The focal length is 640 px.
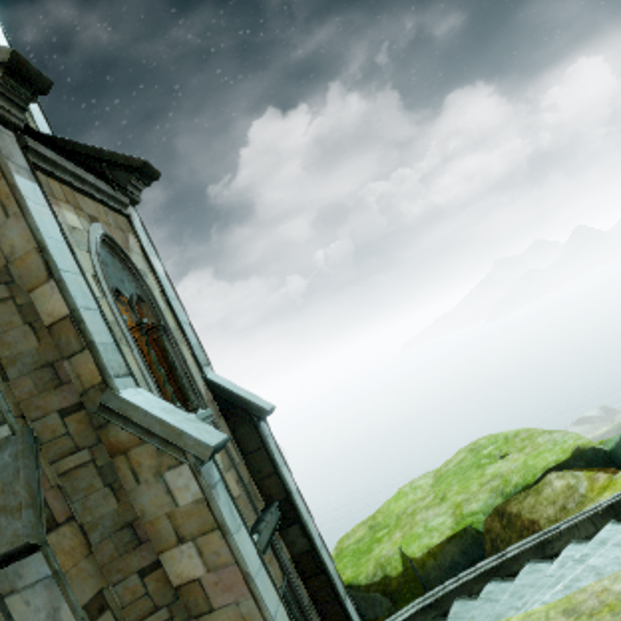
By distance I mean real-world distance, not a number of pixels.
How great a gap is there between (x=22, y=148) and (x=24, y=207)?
3.90 feet

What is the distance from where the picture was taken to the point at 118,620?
6.22 meters

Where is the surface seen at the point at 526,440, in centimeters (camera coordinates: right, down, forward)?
(443, 280, 1352)

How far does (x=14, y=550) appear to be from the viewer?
17.8 ft

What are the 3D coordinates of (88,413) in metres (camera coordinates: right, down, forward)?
(-2.56, 1.18, 7.01)

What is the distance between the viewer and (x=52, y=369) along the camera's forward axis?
22.9 feet

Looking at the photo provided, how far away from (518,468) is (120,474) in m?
8.03

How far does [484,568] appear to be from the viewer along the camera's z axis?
32.7 feet

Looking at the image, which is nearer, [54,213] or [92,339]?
[92,339]

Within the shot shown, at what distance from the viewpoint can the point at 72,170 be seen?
9.14 metres

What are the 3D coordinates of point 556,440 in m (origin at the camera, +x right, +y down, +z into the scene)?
(4.64, 2.58, 12.49)

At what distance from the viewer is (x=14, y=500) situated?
574 centimetres

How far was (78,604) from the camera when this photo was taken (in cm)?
566

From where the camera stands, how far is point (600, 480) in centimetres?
1047

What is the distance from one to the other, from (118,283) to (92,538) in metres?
4.15

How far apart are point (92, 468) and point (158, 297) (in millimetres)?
4465

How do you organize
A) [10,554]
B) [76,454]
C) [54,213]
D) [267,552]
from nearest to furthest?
1. [10,554]
2. [76,454]
3. [54,213]
4. [267,552]

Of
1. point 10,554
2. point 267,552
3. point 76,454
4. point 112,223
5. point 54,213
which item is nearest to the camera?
point 10,554

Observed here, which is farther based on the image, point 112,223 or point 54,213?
point 112,223

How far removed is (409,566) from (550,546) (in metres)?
3.54

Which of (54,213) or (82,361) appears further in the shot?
(54,213)

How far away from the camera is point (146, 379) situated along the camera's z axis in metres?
8.20

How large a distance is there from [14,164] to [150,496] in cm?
414
